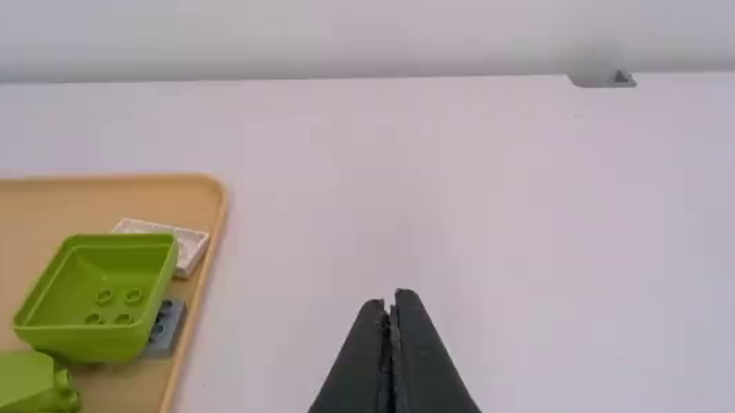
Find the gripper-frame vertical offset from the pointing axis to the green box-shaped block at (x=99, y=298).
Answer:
The gripper should go 0.134 metres down.
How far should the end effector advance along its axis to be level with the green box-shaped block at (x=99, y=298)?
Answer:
About 0.145 metres along the axis.
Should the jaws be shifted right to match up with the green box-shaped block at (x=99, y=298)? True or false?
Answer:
false
